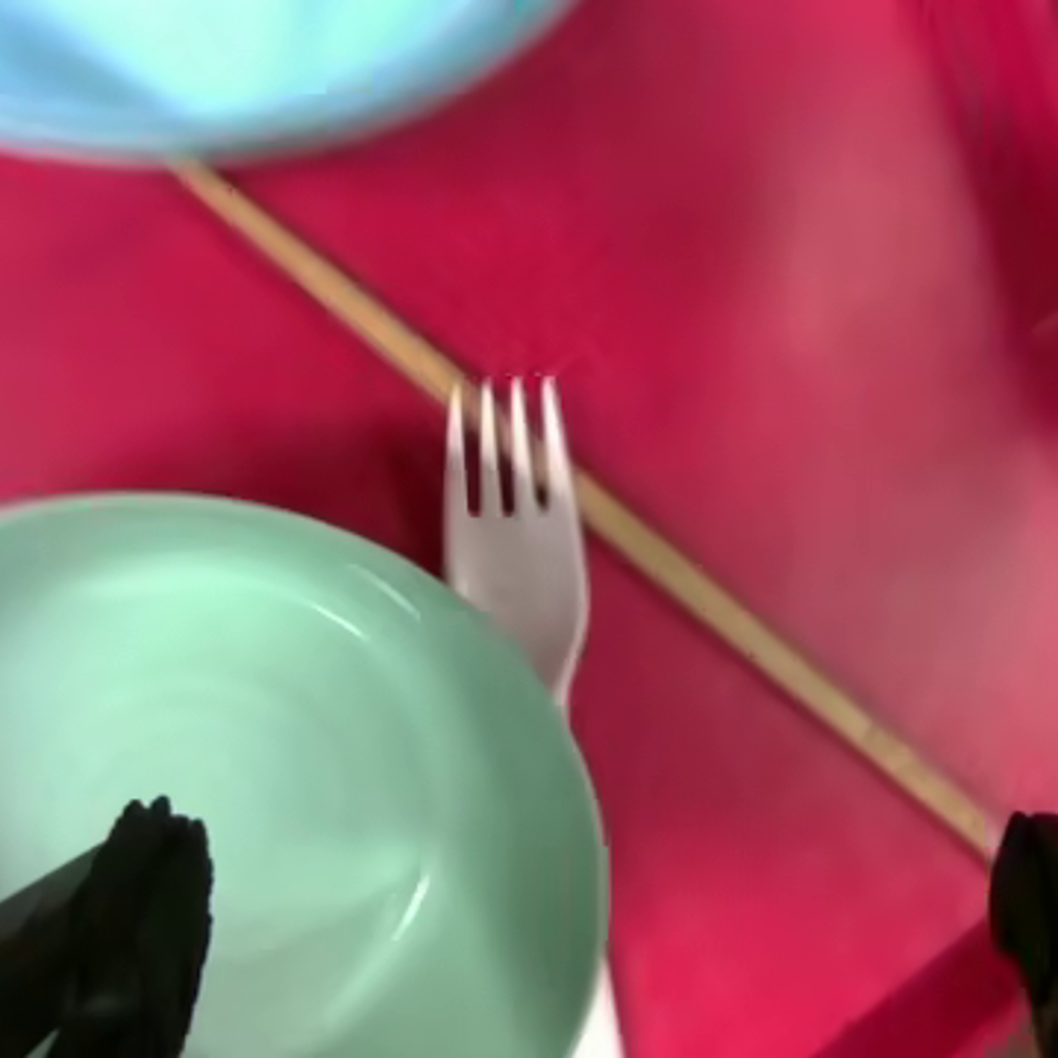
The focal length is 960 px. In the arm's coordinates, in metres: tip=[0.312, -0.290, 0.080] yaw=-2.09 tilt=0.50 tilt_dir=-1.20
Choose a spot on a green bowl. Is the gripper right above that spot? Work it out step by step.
Green bowl: at (74, 656)
Spot straight below the gripper: (484, 722)
Offset right in the picture ≈ -0.060 m
Offset up in the picture ≈ 0.010 m
Picture right, in the arm's axes = (cos(yaw), sin(yaw)) = (cos(-2.09), sin(-2.09)) = (-0.496, -0.868)
Picture up, in the arm's axes = (-sin(yaw), cos(yaw)) = (0.868, -0.496)
Move = offset right × picture right + offset up × picture up = -0.060 × (-0.496, -0.868) + 0.010 × (0.868, -0.496) = (0.038, 0.047) m
Target = tip + move = (0.312, -0.290) + (0.038, 0.047) = (0.350, -0.243) m
Distance to move = √(0.038² + 0.047²) = 0.060 m
Lined up (within 0.02 m)? 0.060 ≥ 0.02, so no
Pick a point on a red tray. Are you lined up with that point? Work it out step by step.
Red tray: at (768, 216)
Spot straight below the gripper: (484, 722)
Offset right in the picture ≈ 0.062 m
Offset up in the picture ≈ 0.089 m
Picture right, in the arm's axes = (cos(yaw), sin(yaw)) = (cos(-2.09), sin(-2.09)) = (-0.496, -0.868)
Picture up, in the arm's axes = (-sin(yaw), cos(yaw)) = (0.868, -0.496)
Move = offset right × picture right + offset up × picture up = 0.062 × (-0.496, -0.868) + 0.089 × (0.868, -0.496) = (0.046, -0.098) m
Target = tip + move = (0.312, -0.290) + (0.046, -0.098) = (0.358, -0.388) m
Distance to move = √(0.046² + (-0.098)²) = 0.108 m
Lined up (within 0.02 m)? 0.108 ≥ 0.02, so no
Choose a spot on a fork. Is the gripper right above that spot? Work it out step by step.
Fork: at (512, 548)
Spot straight below the gripper: (484, 722)
Offset right in the picture ≈ 0.010 m
Offset up in the picture ≈ 0.025 m
Picture right, in the arm's axes = (cos(yaw), sin(yaw)) = (cos(-2.09), sin(-2.09)) = (-0.496, -0.868)
Picture up, in the arm's axes = (-sin(yaw), cos(yaw)) = (0.868, -0.496)
Move = offset right × picture right + offset up × picture up = 0.010 × (-0.496, -0.868) + 0.025 × (0.868, -0.496) = (0.017, -0.021) m
Target = tip + move = (0.312, -0.290) + (0.017, -0.021) = (0.329, -0.311) m
Distance to move = √(0.017² + (-0.021)²) = 0.027 m
Lined up (within 0.02 m)? 0.027 ≥ 0.02, so no
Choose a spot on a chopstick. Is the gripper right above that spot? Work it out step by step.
Chopstick: at (404, 348)
Spot straight below the gripper: (484, 722)
Offset right in the picture ≈ -0.009 m
Offset up in the picture ≈ 0.060 m
Picture right, in the arm's axes = (cos(yaw), sin(yaw)) = (cos(-2.09), sin(-2.09)) = (-0.496, -0.868)
Picture up, in the arm's axes = (-sin(yaw), cos(yaw)) = (0.868, -0.496)
Move = offset right × picture right + offset up × picture up = -0.009 × (-0.496, -0.868) + 0.060 × (0.868, -0.496) = (0.057, -0.022) m
Target = tip + move = (0.312, -0.290) + (0.057, -0.022) = (0.369, -0.312) m
Distance to move = √(0.057² + (-0.022)²) = 0.061 m
Lined up (within 0.02 m)? 0.061 ≥ 0.02, so no
